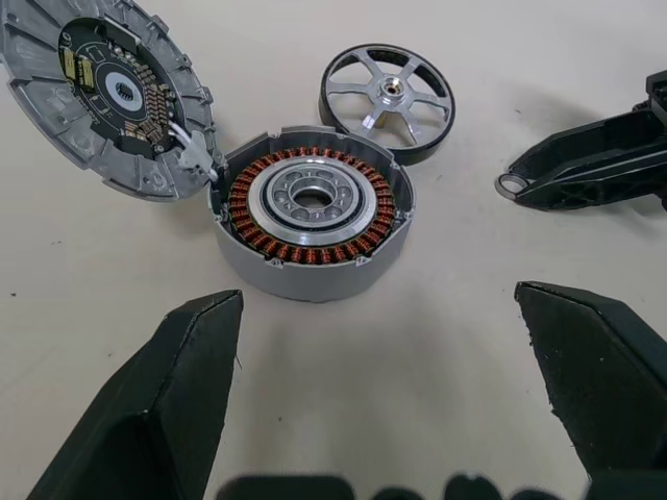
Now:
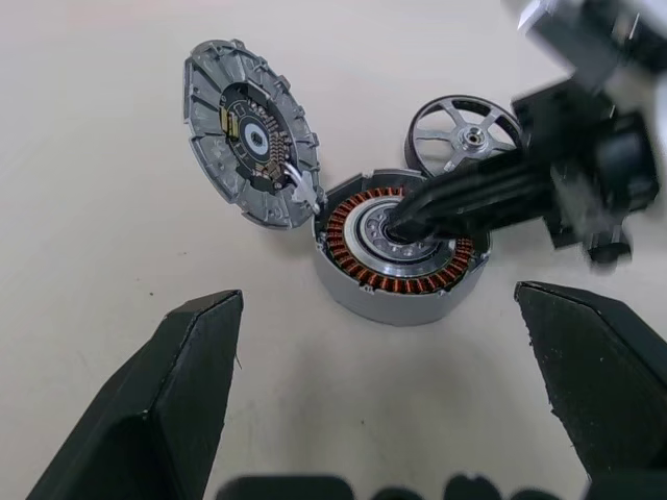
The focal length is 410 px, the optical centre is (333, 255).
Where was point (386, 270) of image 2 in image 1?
[298, 239]
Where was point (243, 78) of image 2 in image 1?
[97, 13]
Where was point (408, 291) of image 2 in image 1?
[324, 261]
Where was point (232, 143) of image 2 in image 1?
[87, 94]
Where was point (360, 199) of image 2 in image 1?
[267, 162]
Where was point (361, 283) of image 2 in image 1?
[267, 257]
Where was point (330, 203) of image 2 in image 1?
[232, 169]
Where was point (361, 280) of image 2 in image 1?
[268, 254]
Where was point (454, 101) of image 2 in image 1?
[370, 51]
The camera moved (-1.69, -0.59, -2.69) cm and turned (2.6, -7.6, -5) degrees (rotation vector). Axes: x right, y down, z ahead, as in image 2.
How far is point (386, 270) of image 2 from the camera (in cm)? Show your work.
Match in image 1: (298, 239)
Lens distortion: small
Without the rotation = (298, 239) rotated by (-2.6, 7.6, 5) degrees = (353, 257)
Parallax in x = 353 - 386 = -33 px
Pixels from centre = 353 - 333 = 20 px
Depth = (focal length * move right - pixels from centre * move ahead) / parallax = (410 * (-1.69) - 20 * (-2.69)) / (-33) = (-692.9 - (-53.8)) / (-33) = -639.1 / (-33) = 19.4 cm
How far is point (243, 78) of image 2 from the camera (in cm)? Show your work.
Match in image 1: (97, 13)
Lens distortion: too large to triangulate
Depth ~ 18.8 cm
